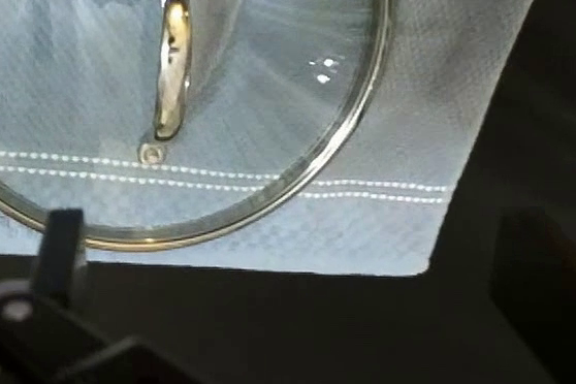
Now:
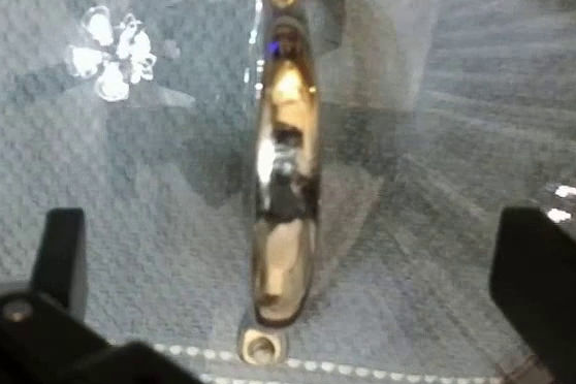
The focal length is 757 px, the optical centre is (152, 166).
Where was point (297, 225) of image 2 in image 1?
[174, 88]
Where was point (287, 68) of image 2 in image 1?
[175, 5]
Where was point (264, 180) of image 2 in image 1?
[158, 63]
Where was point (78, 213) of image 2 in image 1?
on the gripper
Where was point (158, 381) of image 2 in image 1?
on the gripper
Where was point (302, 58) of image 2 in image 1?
out of view
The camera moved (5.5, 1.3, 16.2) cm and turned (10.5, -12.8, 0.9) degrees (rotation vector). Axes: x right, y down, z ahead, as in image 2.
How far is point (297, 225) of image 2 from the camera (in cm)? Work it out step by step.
In image 1: (174, 88)
Lens distortion: small
With the camera's turn undone = (174, 88) rotated by (-10.5, 12.8, -0.9) degrees = (347, 226)
Parallax in x = 347 - 297 = 50 px
Pixels from centre = 347 - 152 = 195 px
Depth = (focal length × move right - pixels from centre × move ahead) / parallax = (757 × 5.5 - 195 × 16.2) / 50 = (4163.5 - 3159) / 50 = 1004.5 / 50 = 20.1 cm
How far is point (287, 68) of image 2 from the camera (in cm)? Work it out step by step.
In image 1: (175, 5)
Lens distortion: small
With the camera's turn undone = (175, 5) rotated by (-10.5, 12.8, -0.9) degrees = (345, 142)
Parallax in y = 142 - 68 = 74 px
Pixels from centre = 142 - 166 = -24 px
Depth = (focal length × move down - pixels from centre × move ahead) / parallax = (757 × 1.3 - (-24) × 16.2) / 74 = (984.1 - (-388.8)) / 74 = 1372.9 / 74 = 18.6 cm
